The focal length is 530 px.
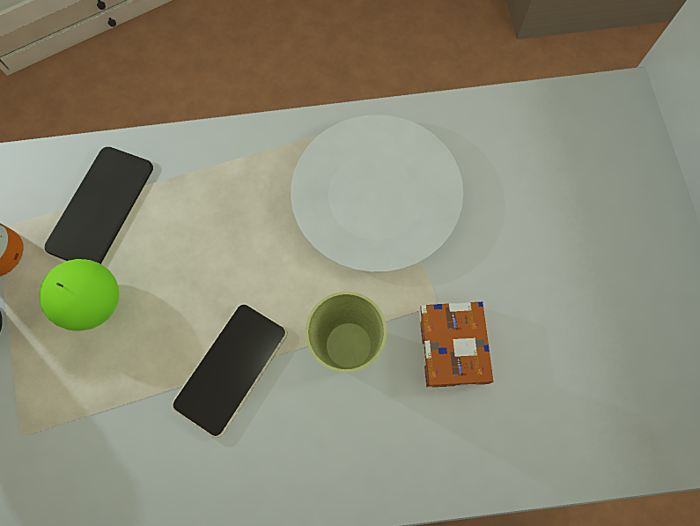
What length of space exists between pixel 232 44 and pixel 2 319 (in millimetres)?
1530

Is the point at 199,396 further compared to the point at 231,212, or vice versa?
the point at 231,212

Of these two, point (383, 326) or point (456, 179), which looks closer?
point (383, 326)

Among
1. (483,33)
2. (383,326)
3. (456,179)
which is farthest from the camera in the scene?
(483,33)

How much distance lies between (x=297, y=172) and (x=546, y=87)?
36.3 cm

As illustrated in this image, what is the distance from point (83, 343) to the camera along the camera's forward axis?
635 mm

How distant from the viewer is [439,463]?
58.3 cm

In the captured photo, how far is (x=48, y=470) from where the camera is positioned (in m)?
0.592

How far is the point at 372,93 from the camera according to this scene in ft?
6.002

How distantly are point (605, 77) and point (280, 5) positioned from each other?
1536 mm

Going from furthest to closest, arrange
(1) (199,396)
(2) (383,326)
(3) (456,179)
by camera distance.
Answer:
(3) (456,179)
(1) (199,396)
(2) (383,326)

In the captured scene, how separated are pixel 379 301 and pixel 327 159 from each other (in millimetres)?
200

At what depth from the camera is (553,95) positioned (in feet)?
2.371

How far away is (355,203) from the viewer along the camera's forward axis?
0.676 metres

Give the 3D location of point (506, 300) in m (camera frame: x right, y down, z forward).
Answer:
(0.189, 0.045, 0.637)

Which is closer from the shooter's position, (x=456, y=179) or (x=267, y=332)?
(x=267, y=332)

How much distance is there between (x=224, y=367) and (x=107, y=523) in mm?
203

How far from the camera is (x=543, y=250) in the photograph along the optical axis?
655 mm

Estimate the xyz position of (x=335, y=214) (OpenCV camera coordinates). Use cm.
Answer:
(-1.8, -6.1, 67.2)

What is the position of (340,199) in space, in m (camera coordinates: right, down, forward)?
(-0.012, -0.081, 0.679)

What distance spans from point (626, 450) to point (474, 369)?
0.188 metres

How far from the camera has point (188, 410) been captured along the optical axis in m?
0.599

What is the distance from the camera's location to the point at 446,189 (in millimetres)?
668
